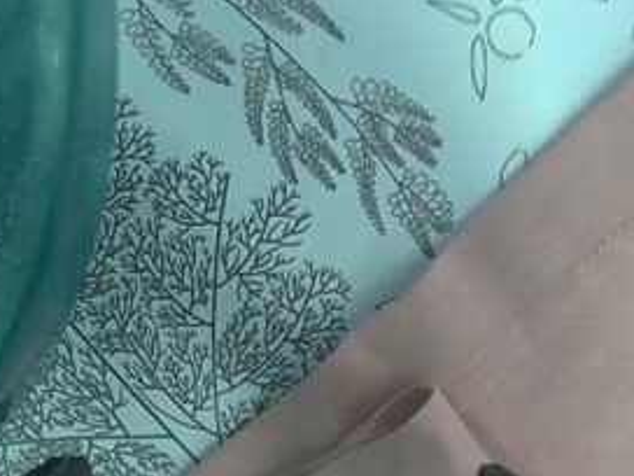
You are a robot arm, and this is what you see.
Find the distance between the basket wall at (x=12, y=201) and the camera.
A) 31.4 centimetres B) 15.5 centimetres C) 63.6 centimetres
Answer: B) 15.5 centimetres
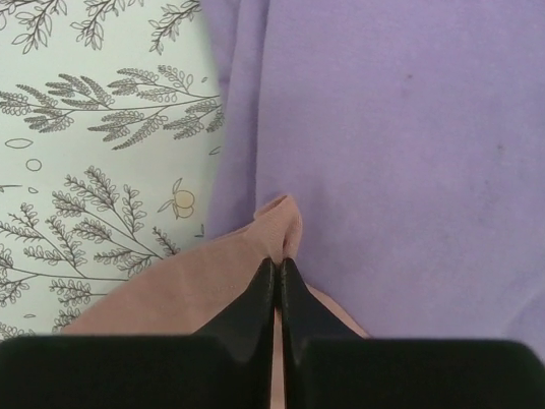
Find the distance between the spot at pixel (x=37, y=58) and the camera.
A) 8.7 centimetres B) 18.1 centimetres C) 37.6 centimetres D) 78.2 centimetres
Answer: B) 18.1 centimetres
